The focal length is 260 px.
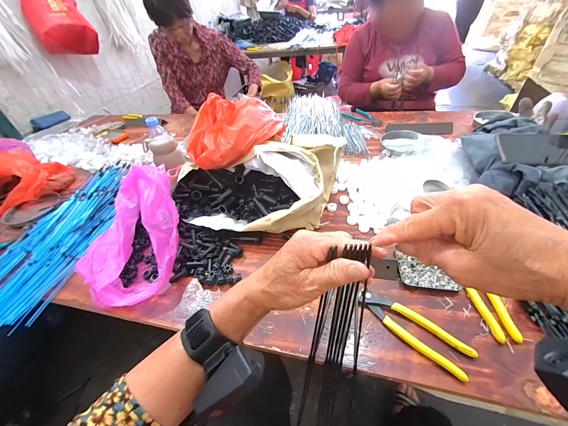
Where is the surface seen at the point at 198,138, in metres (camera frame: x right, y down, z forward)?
(-0.191, -0.167, 0.569)

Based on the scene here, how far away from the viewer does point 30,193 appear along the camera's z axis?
28.05 inches

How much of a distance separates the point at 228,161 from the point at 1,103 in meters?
1.27

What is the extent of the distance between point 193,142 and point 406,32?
0.98m

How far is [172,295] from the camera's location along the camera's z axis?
18.95 inches

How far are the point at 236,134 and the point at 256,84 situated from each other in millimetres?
1002

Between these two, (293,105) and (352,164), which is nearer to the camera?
(352,164)

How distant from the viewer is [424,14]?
961 millimetres

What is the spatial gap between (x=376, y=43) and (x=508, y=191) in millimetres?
860

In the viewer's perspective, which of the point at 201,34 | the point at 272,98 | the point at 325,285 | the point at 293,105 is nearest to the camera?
the point at 325,285

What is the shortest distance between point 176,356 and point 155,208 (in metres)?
0.35

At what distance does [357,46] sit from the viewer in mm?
1096

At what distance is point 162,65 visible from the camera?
1.28 meters

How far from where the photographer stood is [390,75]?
1034 mm

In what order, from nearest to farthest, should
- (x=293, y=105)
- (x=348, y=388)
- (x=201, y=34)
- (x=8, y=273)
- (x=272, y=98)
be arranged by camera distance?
(x=8, y=273), (x=348, y=388), (x=293, y=105), (x=201, y=34), (x=272, y=98)

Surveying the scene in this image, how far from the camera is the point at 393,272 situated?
1.486 feet

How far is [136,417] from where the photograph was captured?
22.7 cm

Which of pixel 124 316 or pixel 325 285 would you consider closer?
pixel 325 285

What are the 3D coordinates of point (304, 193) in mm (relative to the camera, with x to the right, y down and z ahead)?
(41, -41, 527)

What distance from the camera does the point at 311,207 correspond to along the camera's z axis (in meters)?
0.52

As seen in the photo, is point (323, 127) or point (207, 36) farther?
point (207, 36)

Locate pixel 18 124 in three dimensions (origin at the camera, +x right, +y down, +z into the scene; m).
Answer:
(-1.218, -0.408, 1.171)

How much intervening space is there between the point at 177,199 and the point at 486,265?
0.59 meters
